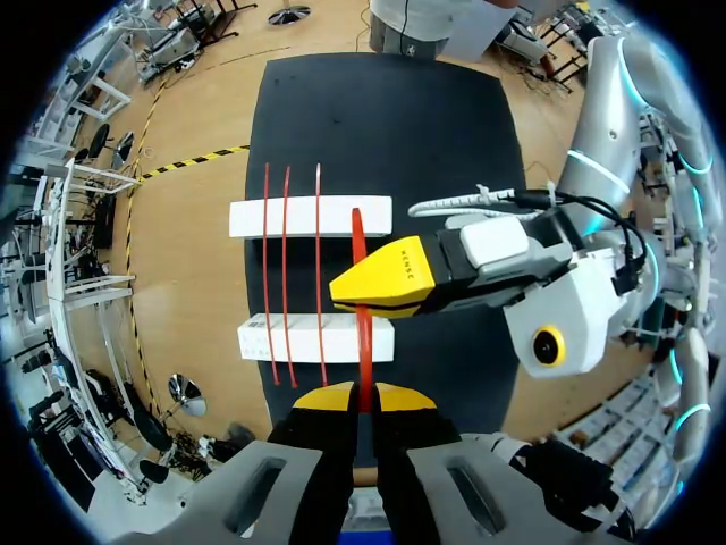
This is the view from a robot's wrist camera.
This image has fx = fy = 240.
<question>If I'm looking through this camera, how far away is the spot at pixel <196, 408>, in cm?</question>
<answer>127.7 cm</answer>
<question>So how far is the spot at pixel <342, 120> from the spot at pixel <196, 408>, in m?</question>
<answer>1.987 m</answer>
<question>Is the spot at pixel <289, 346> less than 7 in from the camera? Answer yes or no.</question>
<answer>no</answer>
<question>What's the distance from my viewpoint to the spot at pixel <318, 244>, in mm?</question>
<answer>377 mm</answer>
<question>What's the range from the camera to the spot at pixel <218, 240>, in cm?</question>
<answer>119.1 cm</answer>
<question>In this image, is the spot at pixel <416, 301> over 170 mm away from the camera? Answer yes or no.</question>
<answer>no</answer>
